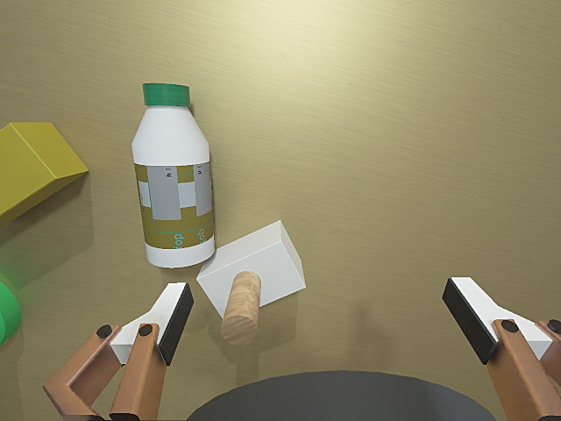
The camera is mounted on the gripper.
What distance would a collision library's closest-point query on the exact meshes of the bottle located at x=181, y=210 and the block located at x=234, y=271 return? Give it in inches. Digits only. 0.3
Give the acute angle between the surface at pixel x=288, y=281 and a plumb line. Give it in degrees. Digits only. 90
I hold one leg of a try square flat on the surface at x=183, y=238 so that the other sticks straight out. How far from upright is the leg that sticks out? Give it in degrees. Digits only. 24
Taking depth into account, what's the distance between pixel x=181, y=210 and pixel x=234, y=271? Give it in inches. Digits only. 2.4
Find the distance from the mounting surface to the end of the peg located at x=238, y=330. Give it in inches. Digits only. 2.0
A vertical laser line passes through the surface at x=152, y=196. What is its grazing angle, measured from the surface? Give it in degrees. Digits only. 72
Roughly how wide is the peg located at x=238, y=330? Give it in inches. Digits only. 0.9
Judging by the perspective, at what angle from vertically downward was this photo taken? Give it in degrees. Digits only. 18
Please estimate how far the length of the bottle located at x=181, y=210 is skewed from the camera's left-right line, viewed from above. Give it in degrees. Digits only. 89
